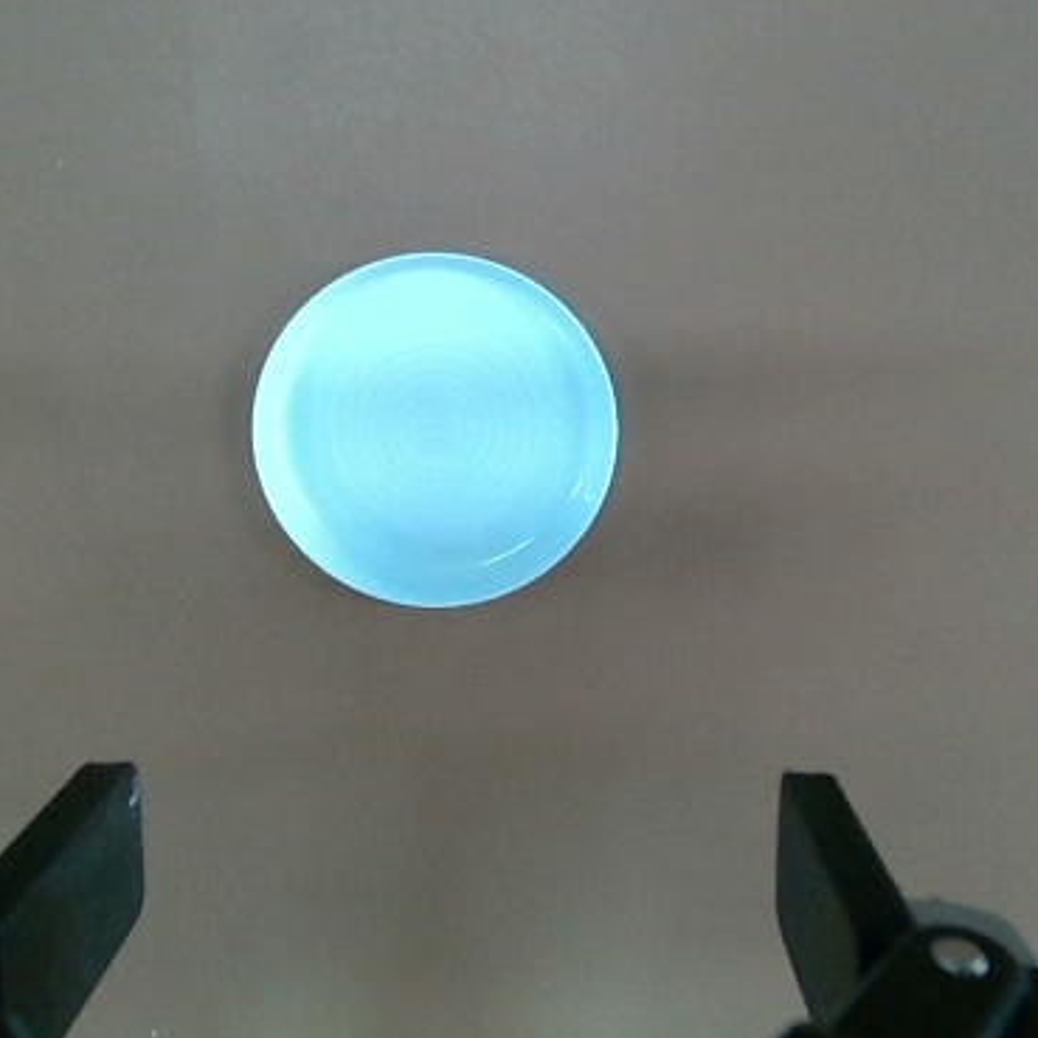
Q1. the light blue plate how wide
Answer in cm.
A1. 18.5

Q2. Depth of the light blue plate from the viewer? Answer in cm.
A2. 56.5

